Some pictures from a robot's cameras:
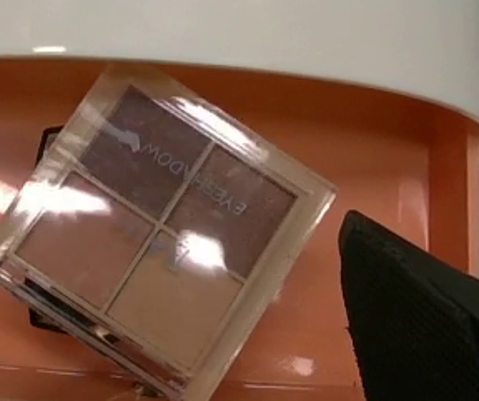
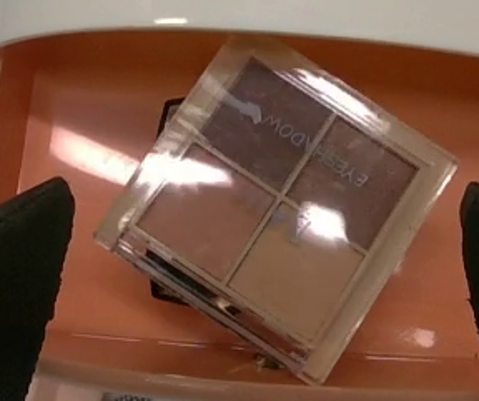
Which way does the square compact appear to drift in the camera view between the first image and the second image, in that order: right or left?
Right.
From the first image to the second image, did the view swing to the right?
No.
